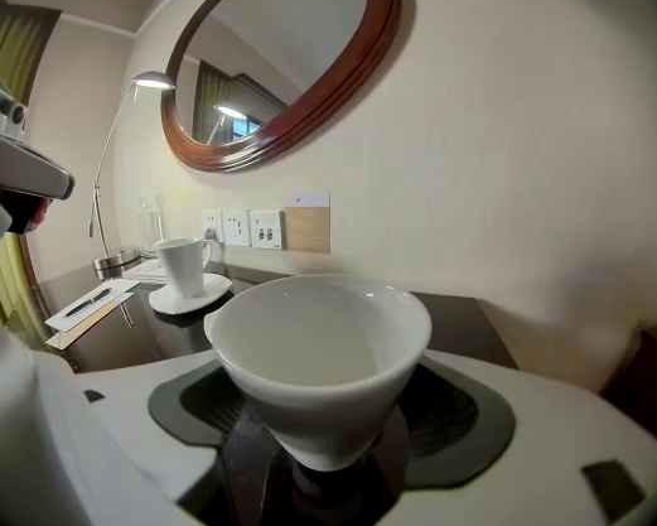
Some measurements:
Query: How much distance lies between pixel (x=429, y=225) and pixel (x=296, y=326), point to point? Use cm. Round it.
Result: Around 29 cm.
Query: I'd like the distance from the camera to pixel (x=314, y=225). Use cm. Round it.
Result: The depth is 38 cm.
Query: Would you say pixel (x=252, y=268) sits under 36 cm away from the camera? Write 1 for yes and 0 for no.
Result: 0
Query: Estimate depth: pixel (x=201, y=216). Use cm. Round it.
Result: Depth: 49 cm.
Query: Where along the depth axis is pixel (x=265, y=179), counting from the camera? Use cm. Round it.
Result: Maybe 38 cm.
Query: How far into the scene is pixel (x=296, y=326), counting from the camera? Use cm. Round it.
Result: 11 cm or so.
